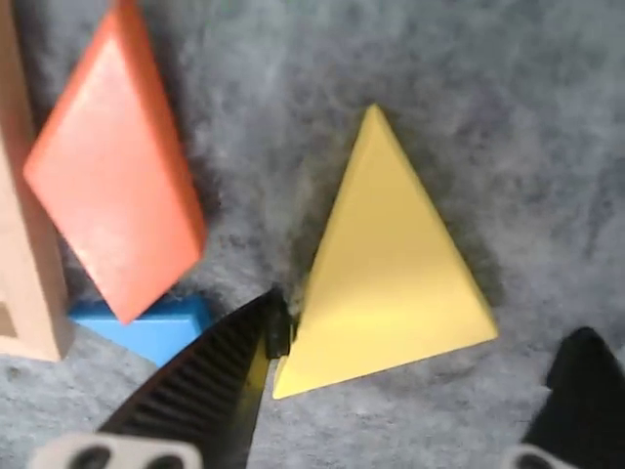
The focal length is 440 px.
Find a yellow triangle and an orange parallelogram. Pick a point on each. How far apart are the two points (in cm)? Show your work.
Yellow triangle: at (386, 265), depth ≈ 9.6 cm
Orange parallelogram: at (112, 205), depth ≈ 8.3 cm
Gap in the image plane ≈ 5.5 cm
Depth gap = 9.6 - 8.3 = 1.3 cm
Total distance = √(gap in the image plane² + depth gap²) = √(5.5² + 1.3²) = 5.7 cm
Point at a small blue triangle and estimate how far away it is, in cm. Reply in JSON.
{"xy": [147, 327], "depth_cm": 11.6}
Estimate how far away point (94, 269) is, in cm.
9.7
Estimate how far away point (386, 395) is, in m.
0.152
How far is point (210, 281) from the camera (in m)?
0.113
